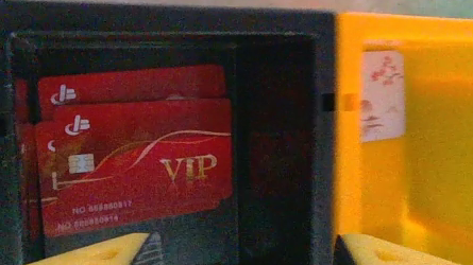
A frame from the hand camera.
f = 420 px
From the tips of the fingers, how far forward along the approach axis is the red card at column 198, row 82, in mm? 120
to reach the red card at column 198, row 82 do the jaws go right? no
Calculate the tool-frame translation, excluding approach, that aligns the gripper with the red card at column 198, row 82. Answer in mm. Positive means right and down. [-26, 24]
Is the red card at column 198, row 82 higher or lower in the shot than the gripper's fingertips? higher
